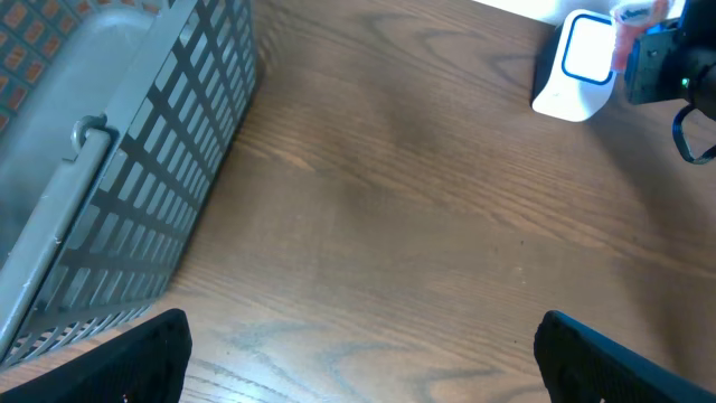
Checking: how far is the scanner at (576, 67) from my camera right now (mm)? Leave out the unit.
480
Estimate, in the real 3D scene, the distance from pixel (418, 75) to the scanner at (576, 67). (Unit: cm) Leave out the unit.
20.9
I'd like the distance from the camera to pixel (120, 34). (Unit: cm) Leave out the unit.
48.6
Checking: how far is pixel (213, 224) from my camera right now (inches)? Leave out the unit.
17.6
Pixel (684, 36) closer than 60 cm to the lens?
Yes
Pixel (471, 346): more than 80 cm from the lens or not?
No
